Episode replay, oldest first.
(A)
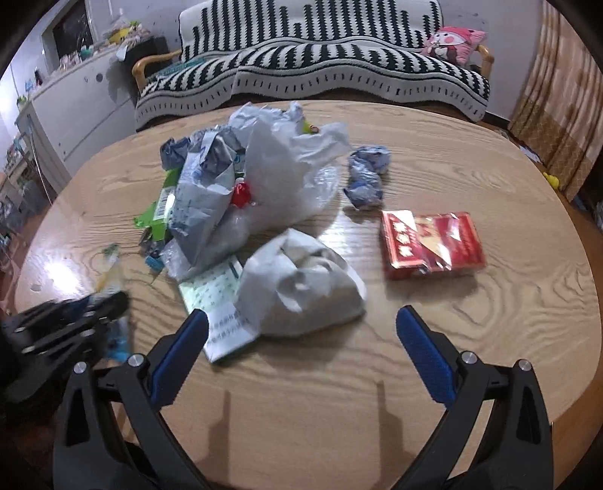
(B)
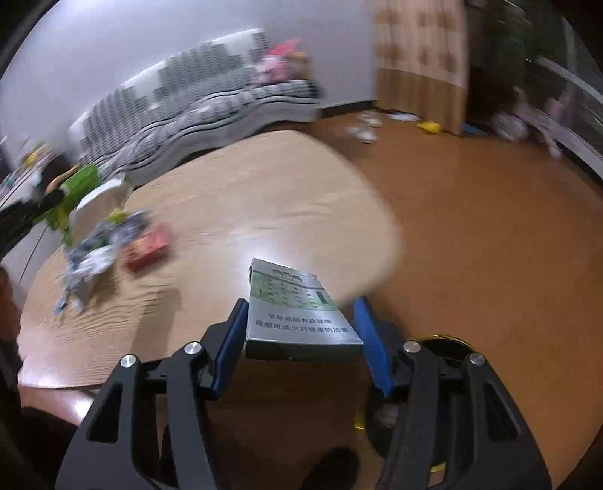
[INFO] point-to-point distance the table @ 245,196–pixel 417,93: 1877 millimetres
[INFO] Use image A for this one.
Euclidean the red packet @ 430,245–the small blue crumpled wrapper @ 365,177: 88 millimetres
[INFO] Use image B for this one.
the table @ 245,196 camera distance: 365 millimetres
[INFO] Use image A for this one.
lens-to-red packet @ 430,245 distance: 162 millimetres
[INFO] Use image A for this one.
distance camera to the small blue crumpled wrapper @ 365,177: 206 millimetres
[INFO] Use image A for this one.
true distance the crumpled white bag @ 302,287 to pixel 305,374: 69 millimetres
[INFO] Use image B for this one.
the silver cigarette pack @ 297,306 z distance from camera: 125 millimetres
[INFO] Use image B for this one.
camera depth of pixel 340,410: 477 millimetres
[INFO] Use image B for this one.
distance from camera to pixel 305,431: 453 millimetres
